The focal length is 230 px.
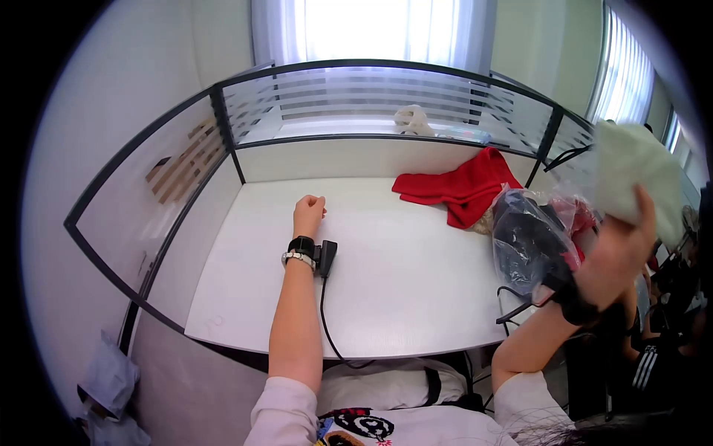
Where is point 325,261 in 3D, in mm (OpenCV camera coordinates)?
(-83, 43, 426)

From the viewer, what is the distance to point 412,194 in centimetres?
60.3

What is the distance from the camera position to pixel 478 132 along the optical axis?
2.504ft

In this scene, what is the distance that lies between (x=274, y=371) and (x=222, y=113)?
62.6 cm

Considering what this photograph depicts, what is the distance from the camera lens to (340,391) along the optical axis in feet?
1.243

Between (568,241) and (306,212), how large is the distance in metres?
0.585

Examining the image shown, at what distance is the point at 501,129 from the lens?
79.6 centimetres

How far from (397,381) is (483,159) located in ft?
1.969

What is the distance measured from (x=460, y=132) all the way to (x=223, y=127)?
0.819 m

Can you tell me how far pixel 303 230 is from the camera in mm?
438

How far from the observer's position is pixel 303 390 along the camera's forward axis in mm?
239

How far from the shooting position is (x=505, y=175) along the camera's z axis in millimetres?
548

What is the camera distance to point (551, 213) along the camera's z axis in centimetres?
41.1

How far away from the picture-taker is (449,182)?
589 mm

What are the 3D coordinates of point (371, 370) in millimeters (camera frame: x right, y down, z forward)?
(5, 268, 412)

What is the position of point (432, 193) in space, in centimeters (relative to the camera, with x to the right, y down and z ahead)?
(16.8, -12.0, 58.7)
